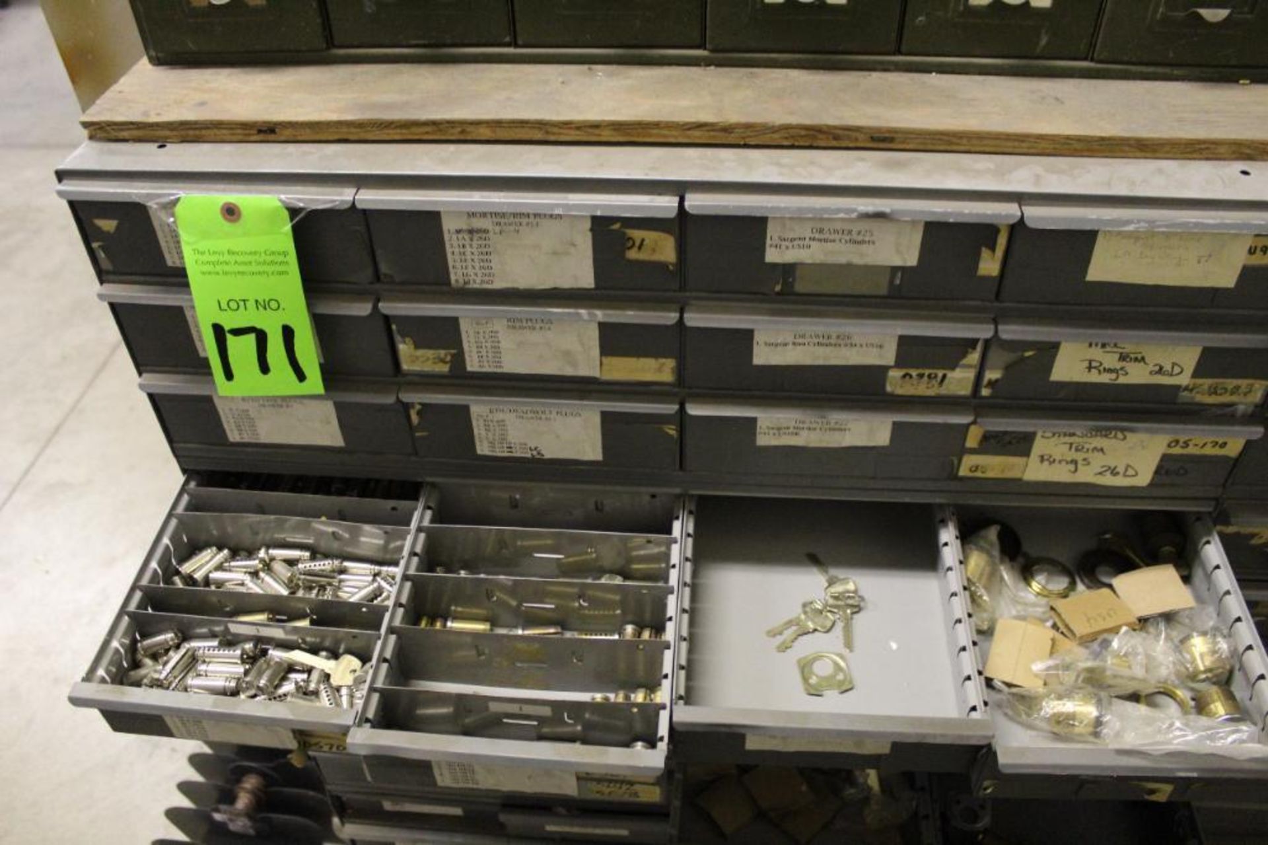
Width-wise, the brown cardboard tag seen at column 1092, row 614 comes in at 3 cm.
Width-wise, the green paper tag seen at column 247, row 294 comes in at 7 cm.
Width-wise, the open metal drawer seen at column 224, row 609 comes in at 19 cm.
